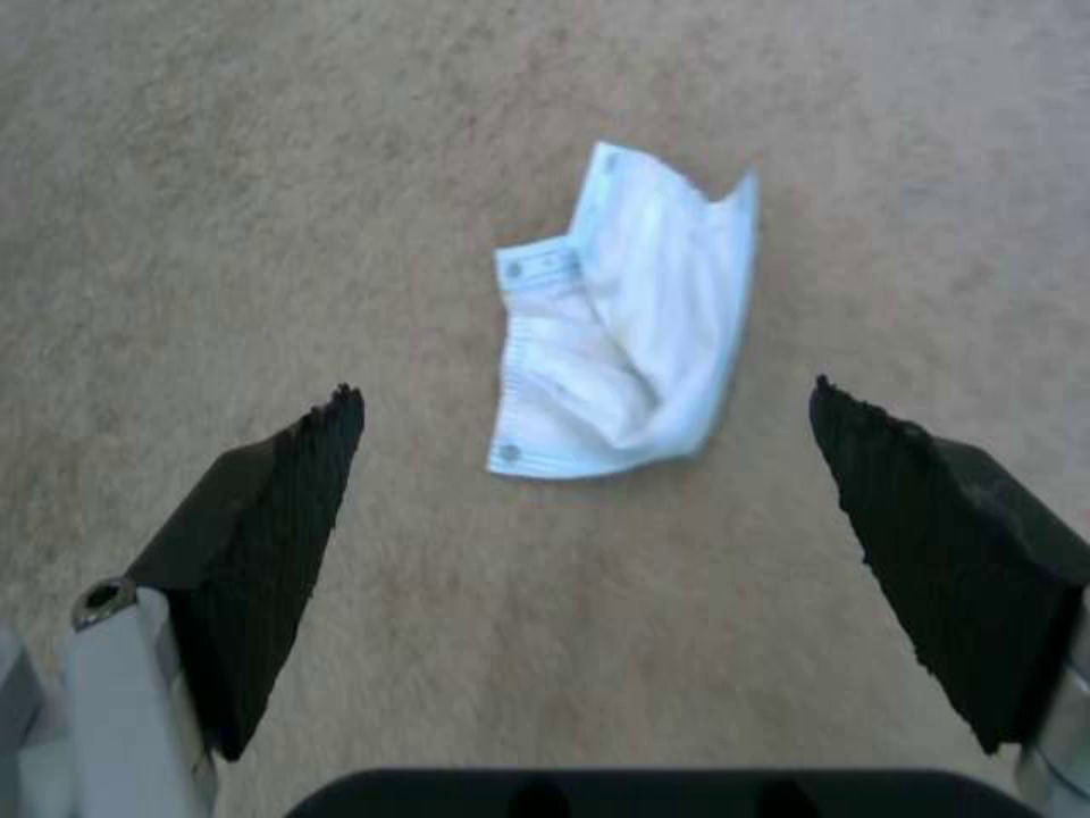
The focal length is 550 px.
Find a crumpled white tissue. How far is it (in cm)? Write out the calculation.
Location: (626, 330)
Edge pixels: (503, 304), (743, 329)
Span in pixels = sqrt((743 - 503)**2 + (329 - 304)**2) = 241 px
True span ~ 9.8 cm
Depth = focal length * true span / span in pixels = 550 * 9.8 / 241 = 22.4 cm
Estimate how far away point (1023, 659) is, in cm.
7.5
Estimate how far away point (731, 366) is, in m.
0.23
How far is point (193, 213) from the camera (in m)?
0.29
